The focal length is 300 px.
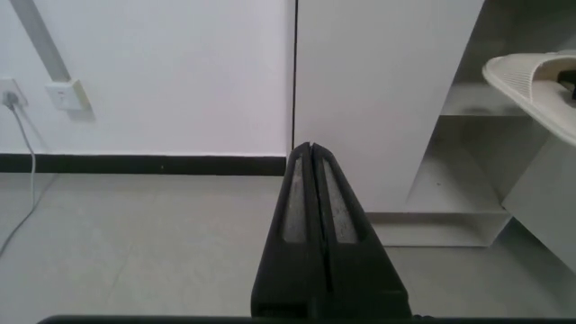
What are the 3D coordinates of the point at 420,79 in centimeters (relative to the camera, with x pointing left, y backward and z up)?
(-17.6, -38.3, 11.2)

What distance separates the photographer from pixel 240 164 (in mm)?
743

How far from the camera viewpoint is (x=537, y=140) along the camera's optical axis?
0.483 meters

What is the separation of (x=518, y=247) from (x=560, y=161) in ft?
0.943

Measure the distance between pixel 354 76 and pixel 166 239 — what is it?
50.9 centimetres

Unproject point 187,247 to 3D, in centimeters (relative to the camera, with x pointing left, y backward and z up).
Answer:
(20.7, -61.8, -17.3)

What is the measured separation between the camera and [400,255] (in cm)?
62.2

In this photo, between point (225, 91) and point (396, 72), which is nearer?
point (396, 72)

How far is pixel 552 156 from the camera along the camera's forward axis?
1.465 feet

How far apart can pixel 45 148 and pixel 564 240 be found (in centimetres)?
108.3

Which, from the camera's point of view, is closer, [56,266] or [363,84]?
[363,84]

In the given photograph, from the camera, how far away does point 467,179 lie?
0.608 m

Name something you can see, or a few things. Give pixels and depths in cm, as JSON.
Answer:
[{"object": "grey tiled floor", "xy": [136, 243], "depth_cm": 62.4}]

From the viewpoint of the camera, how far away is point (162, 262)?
594mm

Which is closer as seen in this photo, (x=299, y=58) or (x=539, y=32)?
(x=299, y=58)

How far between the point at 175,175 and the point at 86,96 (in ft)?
0.860

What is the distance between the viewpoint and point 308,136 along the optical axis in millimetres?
433

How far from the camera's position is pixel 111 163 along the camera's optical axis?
742 mm
